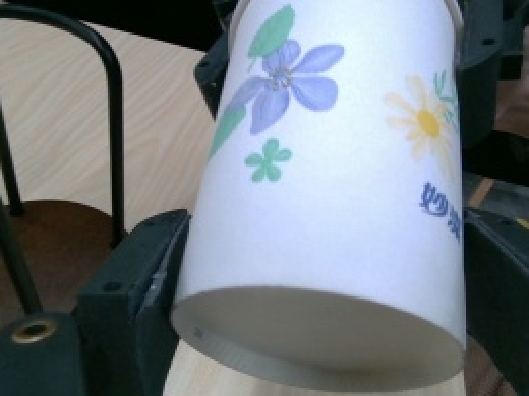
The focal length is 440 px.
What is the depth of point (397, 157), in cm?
6.8
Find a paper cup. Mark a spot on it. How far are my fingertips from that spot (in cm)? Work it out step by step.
Where the fingertips would meet: pixel (318, 240), depth ≈ 11.4 cm
Paper cup: pixel (318, 303), depth ≈ 6.1 cm
Ahead = object depth − fingertip depth = 6.1 − 11.4 = -5.3 cm
Right of the fingertips ≈ -0.4 cm
Down from the fingertips ≈ 0.5 cm
Distance = √(ahead² + right² + down²) = √((-5.3)² + (-0.4)² + 0.5²) = 5.3 cm
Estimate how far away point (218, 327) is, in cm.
7.4
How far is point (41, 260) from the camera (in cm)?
23.2
